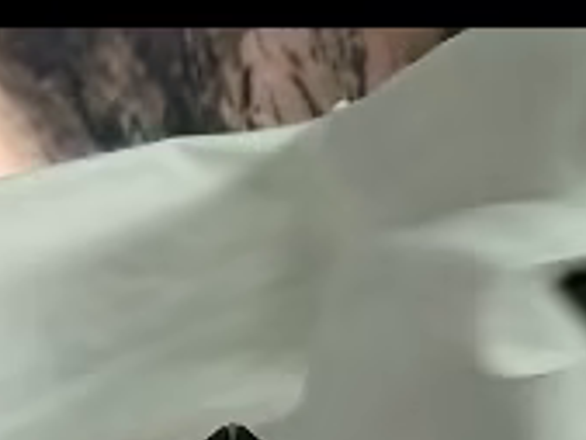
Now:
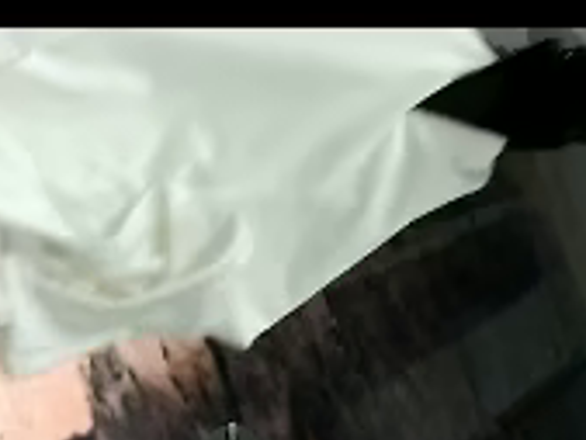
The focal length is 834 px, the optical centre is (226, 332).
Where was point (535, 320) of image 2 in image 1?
out of view
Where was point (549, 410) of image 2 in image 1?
out of view
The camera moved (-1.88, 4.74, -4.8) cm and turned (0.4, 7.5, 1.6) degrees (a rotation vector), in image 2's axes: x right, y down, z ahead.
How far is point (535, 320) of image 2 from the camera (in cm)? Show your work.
In image 1: out of view, so can't triangulate
Estimated depth ≈ 81.7 cm
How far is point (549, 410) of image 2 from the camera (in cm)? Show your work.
In image 1: out of view, so can't triangulate
Estimated depth ≈ 81.4 cm
